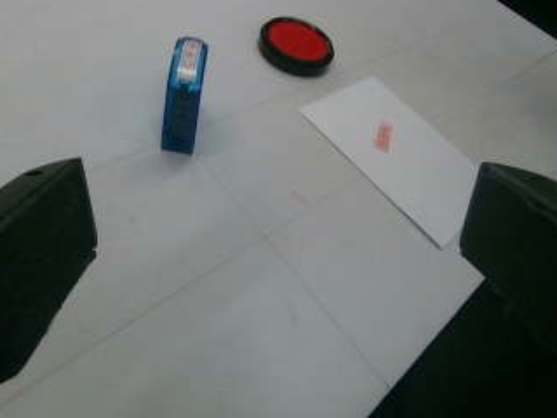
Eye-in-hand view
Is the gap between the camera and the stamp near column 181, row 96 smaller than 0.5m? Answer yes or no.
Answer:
Yes
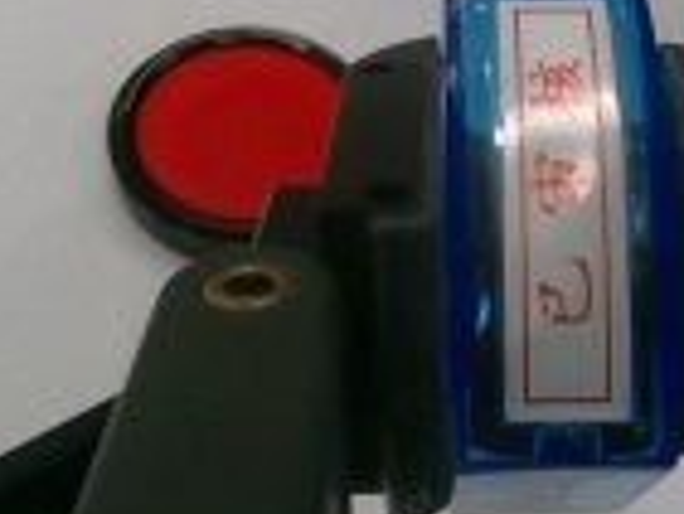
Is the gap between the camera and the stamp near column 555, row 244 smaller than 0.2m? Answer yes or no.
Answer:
Yes
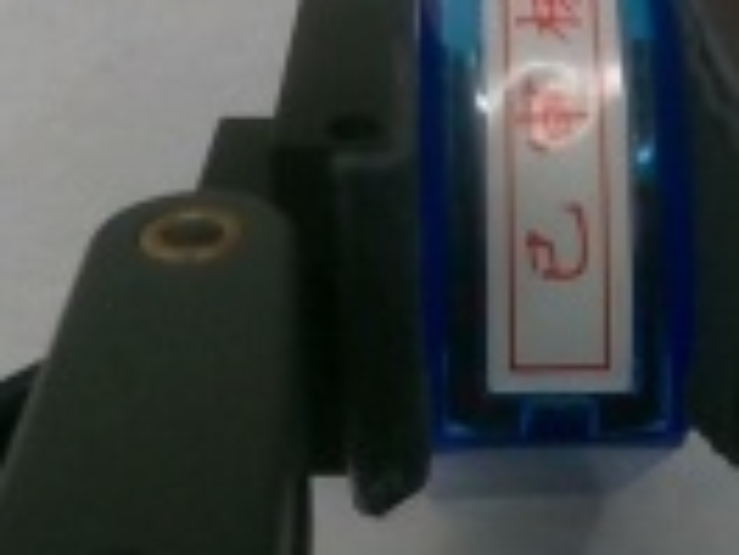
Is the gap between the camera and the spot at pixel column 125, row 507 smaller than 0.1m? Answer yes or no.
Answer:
Yes
